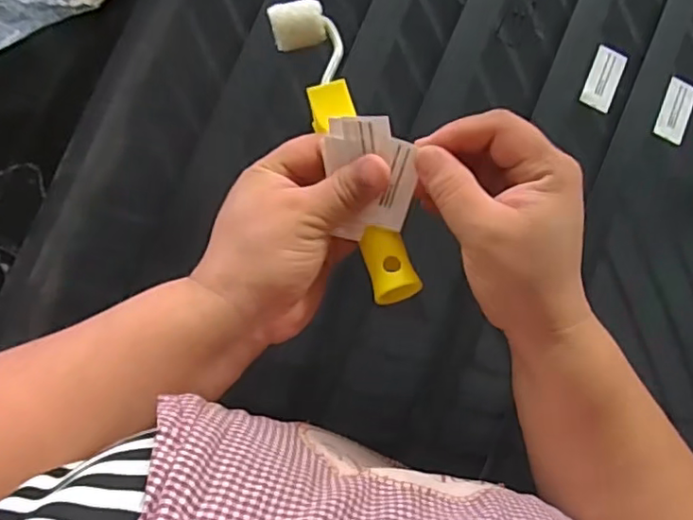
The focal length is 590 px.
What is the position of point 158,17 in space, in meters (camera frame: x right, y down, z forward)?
(-0.137, -0.178, 0.481)

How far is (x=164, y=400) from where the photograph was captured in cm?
27.8

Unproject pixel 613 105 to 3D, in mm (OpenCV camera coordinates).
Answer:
(221, -126, 484)

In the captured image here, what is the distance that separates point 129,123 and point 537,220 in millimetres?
321

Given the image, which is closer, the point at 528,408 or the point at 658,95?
the point at 528,408

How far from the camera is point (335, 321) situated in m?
0.448

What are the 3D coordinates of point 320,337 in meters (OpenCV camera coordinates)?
(-0.018, 0.059, 0.448)

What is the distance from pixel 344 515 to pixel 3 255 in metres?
0.339

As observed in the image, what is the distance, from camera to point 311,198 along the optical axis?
0.319 metres

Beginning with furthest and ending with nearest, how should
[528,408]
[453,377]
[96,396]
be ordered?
[453,377], [528,408], [96,396]

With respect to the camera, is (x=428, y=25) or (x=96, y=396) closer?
(x=96, y=396)

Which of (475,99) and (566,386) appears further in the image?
(475,99)

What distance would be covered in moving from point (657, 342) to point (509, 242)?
0.879ft

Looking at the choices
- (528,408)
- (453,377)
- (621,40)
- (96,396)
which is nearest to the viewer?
(96,396)

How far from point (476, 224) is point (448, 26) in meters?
0.257

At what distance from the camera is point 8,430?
284 mm

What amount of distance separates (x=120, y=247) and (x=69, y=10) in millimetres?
169

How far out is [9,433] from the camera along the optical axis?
0.283 m

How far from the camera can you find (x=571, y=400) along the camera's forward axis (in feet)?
0.970

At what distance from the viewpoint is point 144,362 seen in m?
0.301

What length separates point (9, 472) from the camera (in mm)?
280

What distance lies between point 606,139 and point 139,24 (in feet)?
1.220

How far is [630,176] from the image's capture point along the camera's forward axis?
1.557 feet
